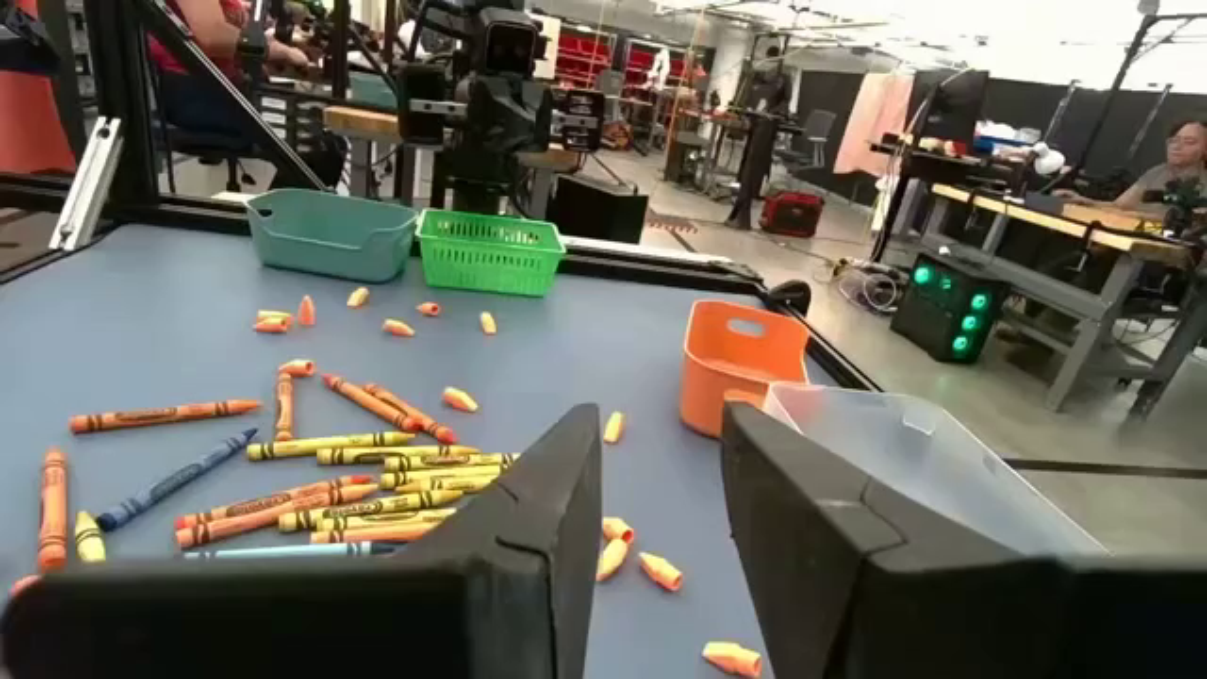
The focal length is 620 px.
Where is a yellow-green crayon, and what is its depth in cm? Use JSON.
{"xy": [404, 463], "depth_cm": 35.3}
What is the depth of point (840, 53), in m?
4.534
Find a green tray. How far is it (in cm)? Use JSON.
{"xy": [487, 253], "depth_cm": 62.4}
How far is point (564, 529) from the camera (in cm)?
6.7
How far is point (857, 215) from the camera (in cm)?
492.7
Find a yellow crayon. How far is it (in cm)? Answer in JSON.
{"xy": [283, 449], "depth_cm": 34.5}
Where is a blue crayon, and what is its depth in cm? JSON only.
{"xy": [136, 502], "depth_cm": 29.3}
